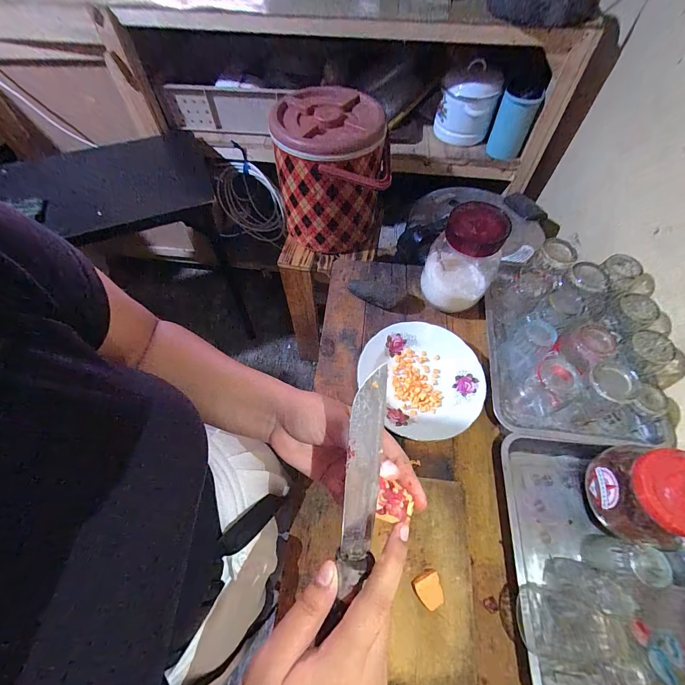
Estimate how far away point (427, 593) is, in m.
0.448
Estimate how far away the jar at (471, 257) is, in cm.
62.6
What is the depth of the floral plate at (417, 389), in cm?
60.9
